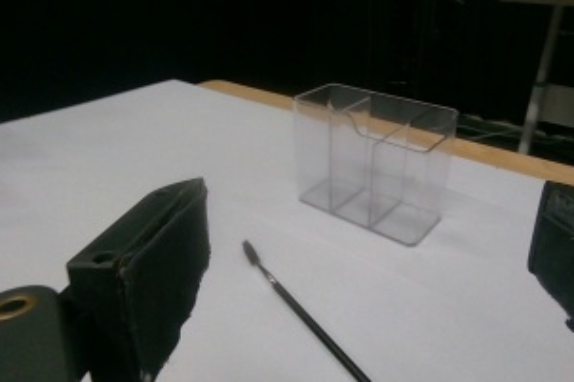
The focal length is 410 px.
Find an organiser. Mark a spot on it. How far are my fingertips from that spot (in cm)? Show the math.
Where the fingertips would meet: pixel (360, 208), depth ≈ 11.2 cm
Organiser: pixel (373, 162), depth ≈ 32.1 cm
Forward = object depth − fingertip depth = 32.1 − 11.2 = 20.9 cm
Right of the fingertips ≈ 2.6 cm
Down from the fingertips ≈ -2.3 cm
Distance = √(forward² + right² + down²) = √(20.9² + 2.6² + (-2.3)²) = 21.2 cm
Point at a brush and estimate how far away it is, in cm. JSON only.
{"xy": [310, 324], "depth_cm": 26.5}
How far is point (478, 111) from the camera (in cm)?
230.5
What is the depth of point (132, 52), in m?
1.066
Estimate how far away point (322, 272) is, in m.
0.312
